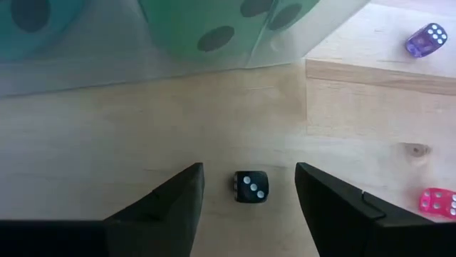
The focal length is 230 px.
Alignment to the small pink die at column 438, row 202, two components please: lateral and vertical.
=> Move the gripper 97 mm to the right and 19 mm down.
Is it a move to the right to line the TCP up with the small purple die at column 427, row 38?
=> Yes.
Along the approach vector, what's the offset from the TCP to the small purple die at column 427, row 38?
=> Estimated 46 mm.
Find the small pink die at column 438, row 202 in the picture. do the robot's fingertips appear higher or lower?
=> The robot's fingertips are higher in the picture.
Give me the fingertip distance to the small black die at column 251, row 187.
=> roughly 9 mm
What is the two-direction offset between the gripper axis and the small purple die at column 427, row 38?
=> To center the small purple die at column 427, row 38 on the tool axis, the gripper moves 103 mm to the right and 60 mm up.
